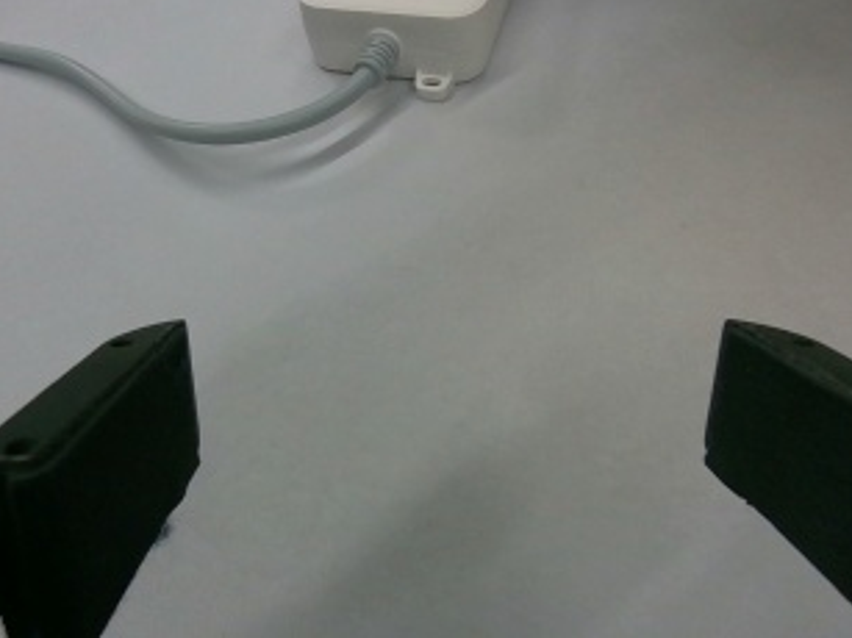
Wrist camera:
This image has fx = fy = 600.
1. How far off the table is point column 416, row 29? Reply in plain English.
Its height is 2.4 cm.
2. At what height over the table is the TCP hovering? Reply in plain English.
I'd estimate 5.0 cm.
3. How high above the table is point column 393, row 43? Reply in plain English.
It's 1.9 cm up.
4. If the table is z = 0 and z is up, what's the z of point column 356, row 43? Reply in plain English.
It's 1.6 cm up.
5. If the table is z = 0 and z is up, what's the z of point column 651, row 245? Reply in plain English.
Its height is 0.0 cm.
